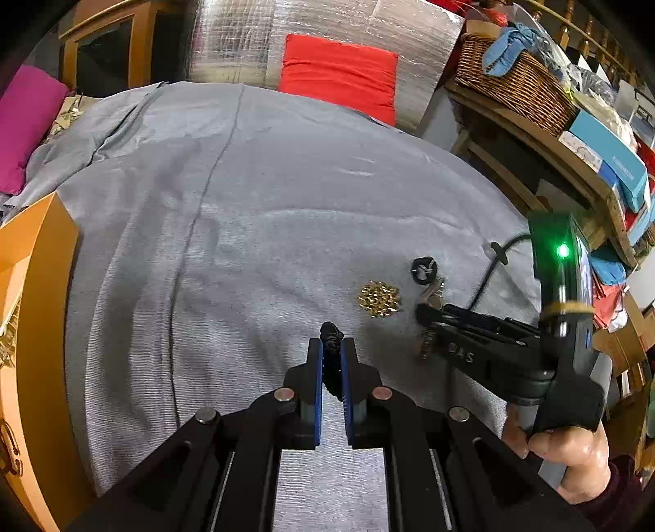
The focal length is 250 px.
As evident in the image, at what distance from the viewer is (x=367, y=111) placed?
2.108 feet

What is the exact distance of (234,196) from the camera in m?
0.271

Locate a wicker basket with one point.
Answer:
(511,82)

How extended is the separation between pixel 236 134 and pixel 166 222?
27.8cm

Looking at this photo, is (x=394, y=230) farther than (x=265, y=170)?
No

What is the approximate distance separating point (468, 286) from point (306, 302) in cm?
18.7

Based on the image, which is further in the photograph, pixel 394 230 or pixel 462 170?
pixel 462 170

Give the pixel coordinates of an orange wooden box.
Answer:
(29, 286)

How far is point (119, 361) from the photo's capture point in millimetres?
125

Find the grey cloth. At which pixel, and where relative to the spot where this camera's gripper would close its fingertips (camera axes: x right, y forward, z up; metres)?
(245, 204), offset (-0.093, 0.136, 0.121)

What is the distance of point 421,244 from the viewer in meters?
0.278

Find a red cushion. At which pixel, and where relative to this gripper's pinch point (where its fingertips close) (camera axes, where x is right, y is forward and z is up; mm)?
(340,73), offset (42, 465, 690)

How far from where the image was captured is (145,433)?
0.107m

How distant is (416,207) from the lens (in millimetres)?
330

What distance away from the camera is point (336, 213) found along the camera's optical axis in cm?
28.1

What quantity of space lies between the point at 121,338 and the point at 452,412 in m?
0.204

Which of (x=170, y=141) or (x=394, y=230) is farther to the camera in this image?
(x=170, y=141)

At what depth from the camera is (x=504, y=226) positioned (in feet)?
1.314

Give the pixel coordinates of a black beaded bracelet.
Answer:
(330, 333)

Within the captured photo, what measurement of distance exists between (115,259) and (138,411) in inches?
5.05

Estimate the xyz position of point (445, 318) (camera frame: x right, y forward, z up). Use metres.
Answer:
(0.082, 0.160, -0.027)

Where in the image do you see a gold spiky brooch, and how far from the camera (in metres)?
(378, 299), 0.210 metres

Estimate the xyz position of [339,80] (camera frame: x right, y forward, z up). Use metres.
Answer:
(0.037, 0.599, 0.625)
